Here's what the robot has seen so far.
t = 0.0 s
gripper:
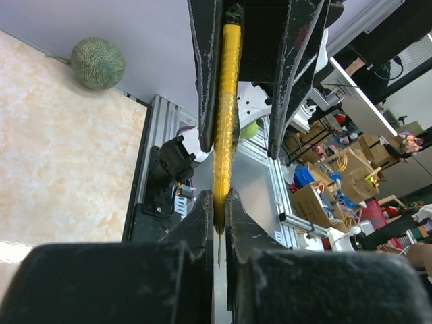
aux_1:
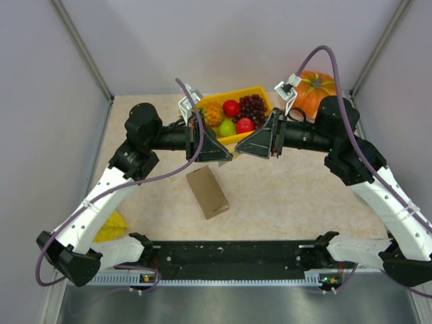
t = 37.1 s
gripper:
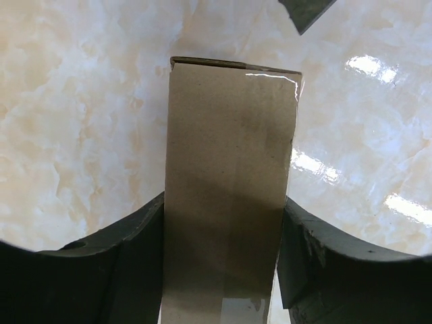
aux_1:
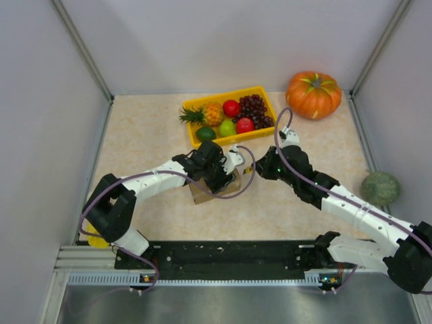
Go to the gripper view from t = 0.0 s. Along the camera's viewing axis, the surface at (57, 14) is twenty-five inches out.
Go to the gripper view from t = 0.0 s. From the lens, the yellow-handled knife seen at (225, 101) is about five inches away.
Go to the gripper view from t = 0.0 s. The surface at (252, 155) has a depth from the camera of forty inches.
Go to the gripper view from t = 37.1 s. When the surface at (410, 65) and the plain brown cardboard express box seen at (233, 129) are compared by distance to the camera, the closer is the plain brown cardboard express box seen at (233, 129).
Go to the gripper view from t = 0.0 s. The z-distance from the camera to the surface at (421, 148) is one hundred thirty-three inches.
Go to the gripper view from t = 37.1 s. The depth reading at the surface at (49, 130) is eight inches.
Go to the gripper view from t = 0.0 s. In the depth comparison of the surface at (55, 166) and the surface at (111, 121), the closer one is the surface at (55, 166).
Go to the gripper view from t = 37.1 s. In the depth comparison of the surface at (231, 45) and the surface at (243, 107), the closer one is the surface at (243, 107).
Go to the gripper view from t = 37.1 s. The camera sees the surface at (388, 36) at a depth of seven inches.
